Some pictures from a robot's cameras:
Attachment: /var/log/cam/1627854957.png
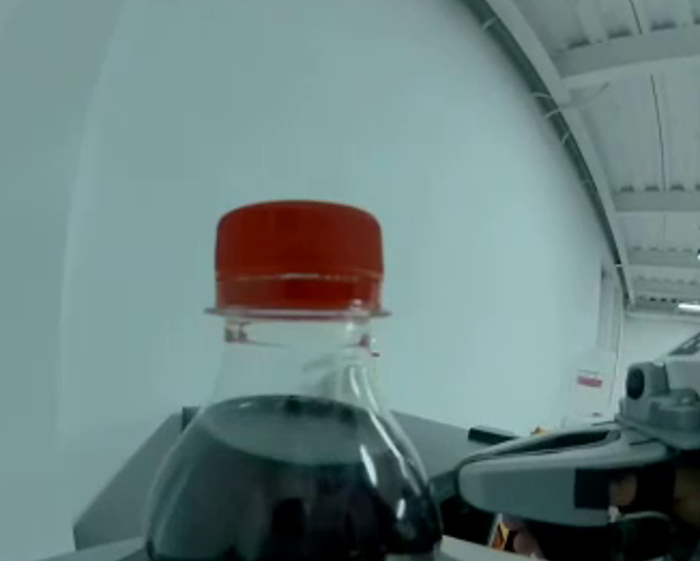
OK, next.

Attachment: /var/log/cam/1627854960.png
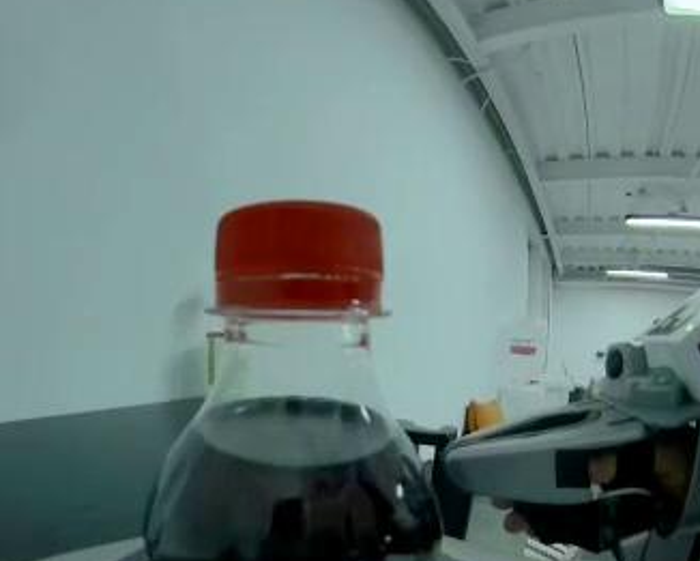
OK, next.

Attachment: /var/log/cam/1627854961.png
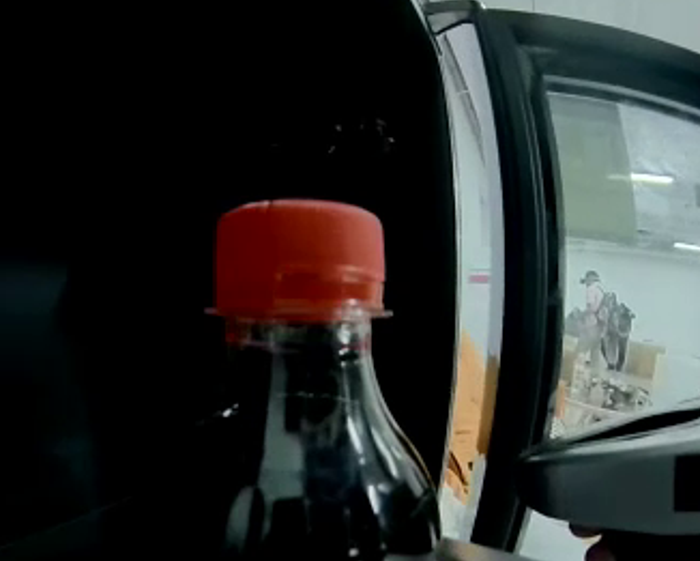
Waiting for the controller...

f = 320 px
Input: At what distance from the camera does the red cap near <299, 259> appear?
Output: 8.3 cm.
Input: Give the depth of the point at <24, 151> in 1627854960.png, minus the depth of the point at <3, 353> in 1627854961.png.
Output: 13.3 cm.
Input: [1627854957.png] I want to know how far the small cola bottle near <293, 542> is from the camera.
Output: 6.1 cm.
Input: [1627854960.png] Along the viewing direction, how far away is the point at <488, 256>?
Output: 197.5 cm.
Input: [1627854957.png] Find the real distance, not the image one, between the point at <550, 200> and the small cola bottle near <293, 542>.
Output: 213.8 cm.
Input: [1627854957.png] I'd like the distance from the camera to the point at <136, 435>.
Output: 35.4 cm.
